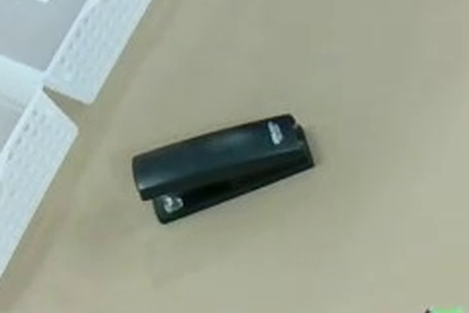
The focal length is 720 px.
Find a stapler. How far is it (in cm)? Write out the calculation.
Location: (221, 164)
Endpoints: (138, 194), (306, 138)
Size in the image = √((306 - 138)² + (194 - 138)²) = 177 px
Real size ≈ 11.6 cm
Depth = focal length × real size / size in the image = 720 × 11.6 / 177 = 47.2 cm
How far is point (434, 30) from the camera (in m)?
0.493
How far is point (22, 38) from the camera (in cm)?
64.1
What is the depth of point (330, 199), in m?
0.474
